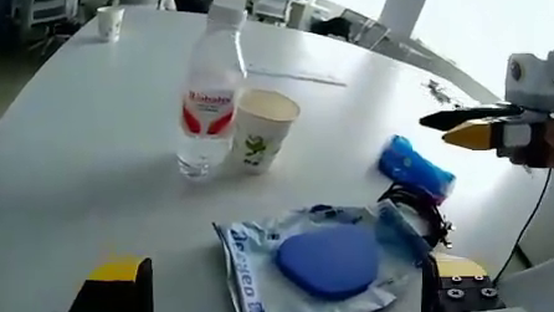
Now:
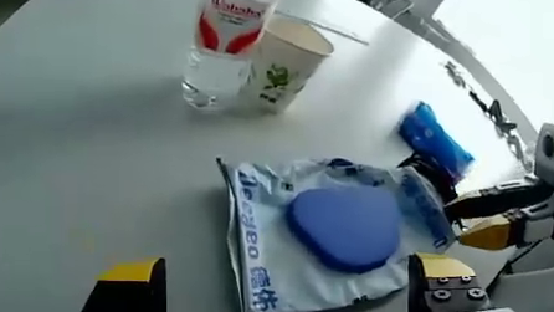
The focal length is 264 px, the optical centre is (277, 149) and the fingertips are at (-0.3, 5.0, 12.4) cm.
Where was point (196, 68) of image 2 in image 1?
[186, 147]
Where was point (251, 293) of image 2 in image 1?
out of view
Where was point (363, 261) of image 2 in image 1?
[345, 288]
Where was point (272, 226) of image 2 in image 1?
[263, 269]
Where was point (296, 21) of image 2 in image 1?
[267, 89]
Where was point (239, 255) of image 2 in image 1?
[238, 294]
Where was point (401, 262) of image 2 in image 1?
[382, 285]
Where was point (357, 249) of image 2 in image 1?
[339, 279]
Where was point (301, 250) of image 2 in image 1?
[289, 285]
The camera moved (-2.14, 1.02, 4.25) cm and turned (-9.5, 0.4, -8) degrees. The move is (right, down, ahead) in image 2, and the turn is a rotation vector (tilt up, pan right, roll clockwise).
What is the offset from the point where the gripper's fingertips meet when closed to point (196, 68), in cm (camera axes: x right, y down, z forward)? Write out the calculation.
Match in image 1: (186, 147)
Lens distortion: too large to triangulate
Depth by eye ≈ 19.6 cm
Right of the camera ≈ -6.4 cm
Down from the camera ≈ -6.4 cm
From the fingertips = (right, down, depth) − fingertips = (-6.4, -6.4, 19.6) − (-0.3, 5.0, 12.4) = (-6.1, -11.4, 7.2) cm
Between the fingers? no
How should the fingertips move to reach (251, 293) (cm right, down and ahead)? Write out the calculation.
Match in image 1: out of view, so can't triangulate
Depth by eye ≈ 13.4 cm
Right of the camera ≈ -1.5 cm
Down from the camera ≈ 8.3 cm
From the fingertips = (right, down, depth) − fingertips = (-1.5, 8.3, 13.4) − (-0.3, 5.0, 12.4) = (-1.2, 3.3, 1.0) cm
Between the fingers? no
